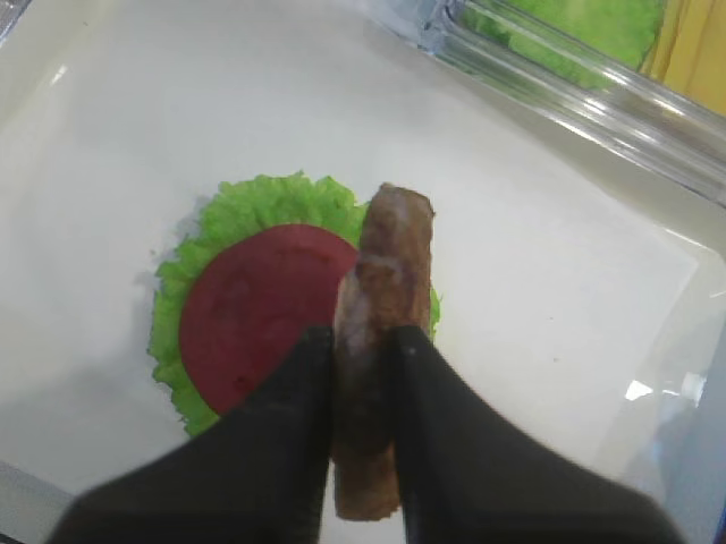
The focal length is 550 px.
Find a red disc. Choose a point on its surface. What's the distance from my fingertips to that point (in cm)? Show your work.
Where the fingertips would meet: pixel (364, 368), depth ≈ 12.2 cm
Red disc: pixel (268, 288), depth ≈ 21.9 cm
Ahead = object depth - fingertip depth = 21.9 - 12.2 = 9.7 cm
Right of the fingertips ≈ -3.8 cm
Down from the fingertips ≈ -1.2 cm
Straight-line distance = √(ahead² + right² + down²) = √(9.7² + (-3.8)² + (-1.2)²) = 10.5 cm
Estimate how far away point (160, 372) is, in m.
0.21
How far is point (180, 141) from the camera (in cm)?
24.5
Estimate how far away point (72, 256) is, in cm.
23.1
